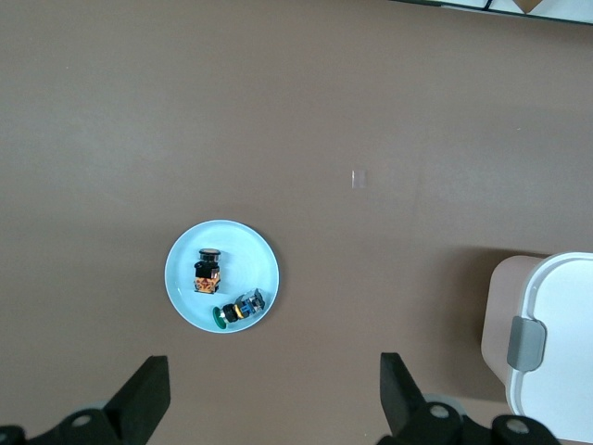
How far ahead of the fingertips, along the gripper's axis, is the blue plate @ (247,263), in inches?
16.8 in

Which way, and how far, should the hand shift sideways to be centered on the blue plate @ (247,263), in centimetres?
left 7.5 cm

